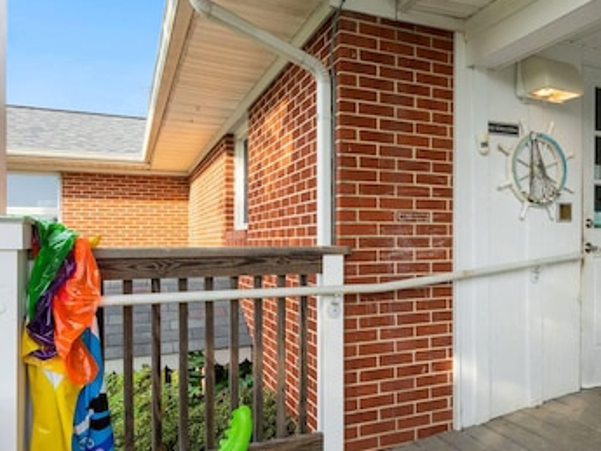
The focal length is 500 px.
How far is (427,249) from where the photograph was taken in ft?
8.98

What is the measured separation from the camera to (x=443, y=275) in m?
2.71

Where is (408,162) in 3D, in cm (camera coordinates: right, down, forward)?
(61, -34, 272)

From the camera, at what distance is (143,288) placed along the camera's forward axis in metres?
6.15

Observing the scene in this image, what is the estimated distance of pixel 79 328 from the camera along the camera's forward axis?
2.04m

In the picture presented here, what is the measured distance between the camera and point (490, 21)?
8.50 feet

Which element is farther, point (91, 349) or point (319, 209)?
point (319, 209)

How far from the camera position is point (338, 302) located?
2.55m

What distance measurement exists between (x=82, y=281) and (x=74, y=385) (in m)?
0.40

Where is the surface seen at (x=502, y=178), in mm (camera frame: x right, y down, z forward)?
(1243, -290, 2918)

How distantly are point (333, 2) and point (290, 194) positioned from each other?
124 centimetres

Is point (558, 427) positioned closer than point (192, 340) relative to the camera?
Yes

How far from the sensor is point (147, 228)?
9.44 m

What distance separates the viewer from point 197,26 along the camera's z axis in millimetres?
3229

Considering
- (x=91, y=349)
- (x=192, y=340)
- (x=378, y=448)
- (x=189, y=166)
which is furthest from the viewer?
(x=189, y=166)

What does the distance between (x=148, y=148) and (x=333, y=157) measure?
5.16m

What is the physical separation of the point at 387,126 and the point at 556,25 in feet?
3.11

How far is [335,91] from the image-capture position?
2.67m

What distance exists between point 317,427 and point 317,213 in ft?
3.73

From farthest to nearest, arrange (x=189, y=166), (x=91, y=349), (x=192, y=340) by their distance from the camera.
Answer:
(x=189, y=166) > (x=192, y=340) > (x=91, y=349)

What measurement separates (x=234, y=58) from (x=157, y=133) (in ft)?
9.09

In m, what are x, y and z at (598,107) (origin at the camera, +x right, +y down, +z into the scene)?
(2.16, -0.87, 3.36)
